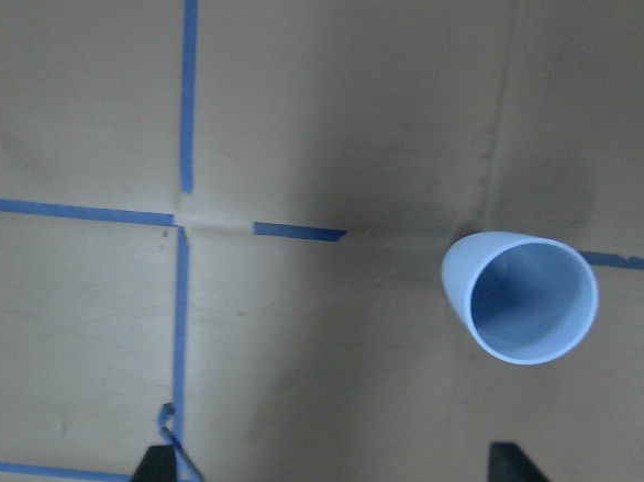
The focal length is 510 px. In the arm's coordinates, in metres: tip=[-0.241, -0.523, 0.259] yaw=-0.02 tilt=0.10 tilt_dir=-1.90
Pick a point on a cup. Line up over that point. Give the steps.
Cup: at (520, 290)
Where the gripper would land: (320, 271)
Error right in the picture ≈ 0.149 m
Error up in the picture ≈ -0.009 m
Picture right, in the arm's axes = (cos(yaw), sin(yaw)) = (cos(-0.02), sin(-0.02)) = (1.000, -0.020)
Picture up, in the arm's axes = (-sin(yaw), cos(yaw)) = (0.020, 1.000)
Move = error right × picture right + error up × picture up = 0.149 × (1.000, -0.020) + (-0.009) × (0.020, 1.000) = (0.149, -0.012) m
Goal = tip + move = (-0.241, -0.523) + (0.149, -0.012) = (-0.092, -0.535) m
Distance to move = √(0.149² + (-0.012)²) = 0.149 m
Already lined up (within 0.02 m)? 0.149 ≥ 0.02, so no
